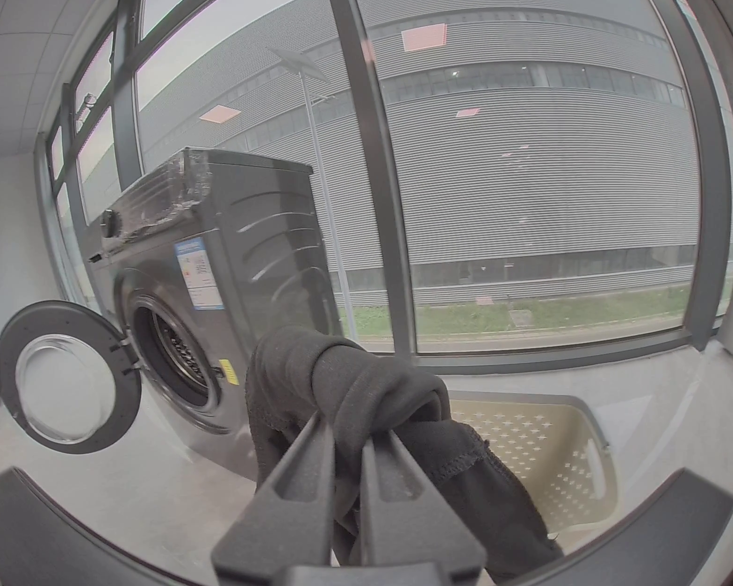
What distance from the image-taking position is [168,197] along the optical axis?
0.833 feet

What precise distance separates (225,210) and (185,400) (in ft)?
1.775

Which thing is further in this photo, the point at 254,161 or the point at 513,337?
the point at 513,337

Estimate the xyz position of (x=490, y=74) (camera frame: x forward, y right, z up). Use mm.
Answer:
(557, 416, 682)

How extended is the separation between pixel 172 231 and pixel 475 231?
823 millimetres

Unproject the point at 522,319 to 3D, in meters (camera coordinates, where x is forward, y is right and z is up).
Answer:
(0.903, 0.633, -0.111)

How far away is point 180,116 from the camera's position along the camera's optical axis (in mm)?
892

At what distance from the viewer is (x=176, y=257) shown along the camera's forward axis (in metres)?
0.298

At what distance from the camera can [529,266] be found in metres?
0.807

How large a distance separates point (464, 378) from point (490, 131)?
90.4 cm

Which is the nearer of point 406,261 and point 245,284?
point 245,284

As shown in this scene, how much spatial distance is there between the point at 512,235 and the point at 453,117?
430mm

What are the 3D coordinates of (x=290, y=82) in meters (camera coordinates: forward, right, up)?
(0.737, -0.285, 0.843)

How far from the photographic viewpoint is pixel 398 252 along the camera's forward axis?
0.747 m

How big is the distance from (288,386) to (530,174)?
0.896 metres

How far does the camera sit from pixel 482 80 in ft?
1.874

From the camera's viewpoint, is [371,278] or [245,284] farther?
[371,278]

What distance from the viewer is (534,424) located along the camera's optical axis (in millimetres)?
392

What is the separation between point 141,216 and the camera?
281 millimetres

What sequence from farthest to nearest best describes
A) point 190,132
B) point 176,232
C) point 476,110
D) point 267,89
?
1. point 190,132
2. point 267,89
3. point 476,110
4. point 176,232

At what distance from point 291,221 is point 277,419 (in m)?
0.444

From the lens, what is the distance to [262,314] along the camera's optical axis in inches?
15.02

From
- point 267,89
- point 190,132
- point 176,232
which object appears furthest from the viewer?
point 190,132
